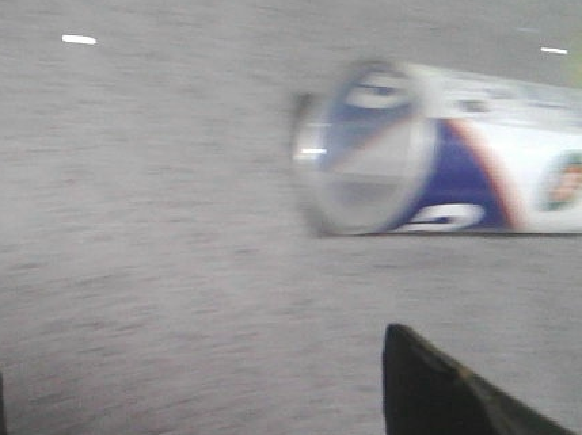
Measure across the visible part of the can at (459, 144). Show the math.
Actual span ≈ 6.8 cm
Edges: (459, 72), (459, 231)
Apparent span = 231 − 72 = 159 px
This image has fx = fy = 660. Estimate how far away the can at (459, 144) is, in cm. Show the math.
Distance from the camera = focal length × actual span / apparent span = 660 × 6.8 / 159 = 28.2 cm
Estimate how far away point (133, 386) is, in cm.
25.0
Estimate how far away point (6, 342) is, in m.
0.236
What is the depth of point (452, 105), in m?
0.270
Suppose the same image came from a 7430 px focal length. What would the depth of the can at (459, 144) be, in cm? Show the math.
Distance from the camera = focal length × actual span / apparent span = 7430 × 6.8 / 159 = 317.8 cm
